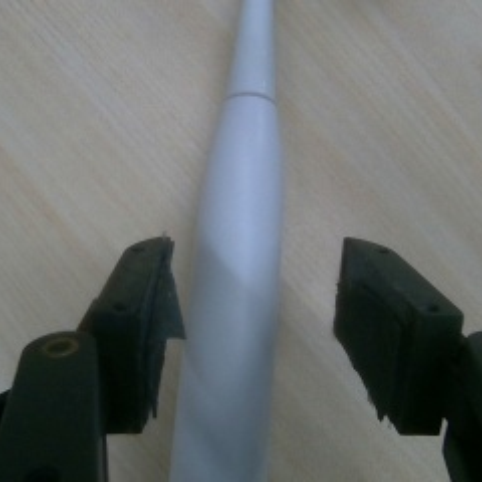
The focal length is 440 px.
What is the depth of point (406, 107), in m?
0.151
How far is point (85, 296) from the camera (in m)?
0.134
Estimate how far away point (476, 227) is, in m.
0.146
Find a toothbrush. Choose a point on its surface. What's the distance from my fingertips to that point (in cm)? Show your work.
Where the fingertips would meet: pixel (248, 266), depth ≈ 11.2 cm
Toothbrush: pixel (219, 454), depth ≈ 11.0 cm
Ahead = object depth - fingertip depth = 11.0 - 11.2 = -0.2 cm
Right of the fingertips ≈ -0.7 cm
Down from the fingertips ≈ 4.8 cm
Straight-line distance = sqrt(ahead^2 + right^2 + down^2) = sqrt((-0.2)^2 + (-0.7)^2 + 4.8^2) = 4.9 cm
